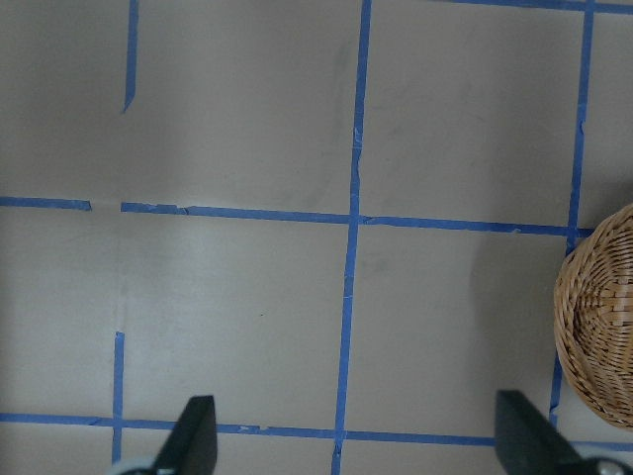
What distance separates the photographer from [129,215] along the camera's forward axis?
49.4cm

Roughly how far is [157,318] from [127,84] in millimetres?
251

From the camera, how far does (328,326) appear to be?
1.649 ft

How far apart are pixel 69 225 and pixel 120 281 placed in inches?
3.18

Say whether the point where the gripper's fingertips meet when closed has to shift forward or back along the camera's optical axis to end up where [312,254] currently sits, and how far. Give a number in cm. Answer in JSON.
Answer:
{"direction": "forward", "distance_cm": 33.7}

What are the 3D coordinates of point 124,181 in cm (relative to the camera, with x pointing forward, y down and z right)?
(49.1, -6.0, -20.8)

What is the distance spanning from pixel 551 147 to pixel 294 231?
11.41 inches

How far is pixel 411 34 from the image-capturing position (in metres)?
0.484

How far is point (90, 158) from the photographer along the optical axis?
490 millimetres

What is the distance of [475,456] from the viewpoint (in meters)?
0.513

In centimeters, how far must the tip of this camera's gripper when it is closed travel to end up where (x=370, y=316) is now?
34.6

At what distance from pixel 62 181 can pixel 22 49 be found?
144 millimetres

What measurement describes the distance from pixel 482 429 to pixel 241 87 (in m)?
0.457

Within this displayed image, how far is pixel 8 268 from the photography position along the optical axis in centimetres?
49.7

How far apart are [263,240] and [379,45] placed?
24.1 cm

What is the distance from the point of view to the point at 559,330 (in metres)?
0.436

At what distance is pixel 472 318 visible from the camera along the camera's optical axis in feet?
1.652

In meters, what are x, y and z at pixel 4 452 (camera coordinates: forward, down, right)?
(0.509, 0.241, -0.351)

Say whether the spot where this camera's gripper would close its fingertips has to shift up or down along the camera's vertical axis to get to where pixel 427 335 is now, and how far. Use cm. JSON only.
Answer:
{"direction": "down", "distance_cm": 5.0}

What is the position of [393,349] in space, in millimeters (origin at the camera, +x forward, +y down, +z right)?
(505, 123, 82)

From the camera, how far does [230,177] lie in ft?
1.613

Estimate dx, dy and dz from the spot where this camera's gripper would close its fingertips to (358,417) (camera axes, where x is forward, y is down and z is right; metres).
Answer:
(0.349, 0.141, 0.032)
